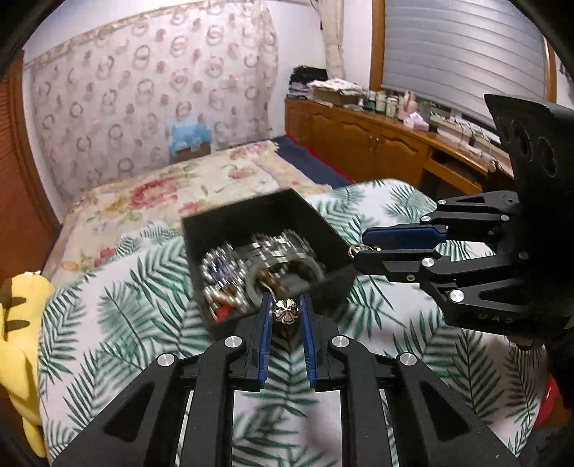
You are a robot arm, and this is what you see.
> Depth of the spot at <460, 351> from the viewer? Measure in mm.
153 mm
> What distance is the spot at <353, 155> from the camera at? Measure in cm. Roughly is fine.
149 cm
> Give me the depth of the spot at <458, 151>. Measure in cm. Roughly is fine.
87 cm
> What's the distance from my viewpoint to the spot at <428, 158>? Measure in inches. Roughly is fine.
40 in
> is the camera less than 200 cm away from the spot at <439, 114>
yes
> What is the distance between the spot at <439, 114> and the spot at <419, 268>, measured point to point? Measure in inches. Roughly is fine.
71 in
